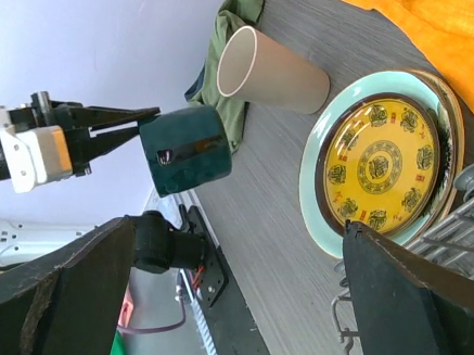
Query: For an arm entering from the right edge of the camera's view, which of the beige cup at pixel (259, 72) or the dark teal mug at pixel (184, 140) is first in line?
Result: the beige cup
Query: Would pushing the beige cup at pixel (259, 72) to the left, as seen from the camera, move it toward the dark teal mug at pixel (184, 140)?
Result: yes
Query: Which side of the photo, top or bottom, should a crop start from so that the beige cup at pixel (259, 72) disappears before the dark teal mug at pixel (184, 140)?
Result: top
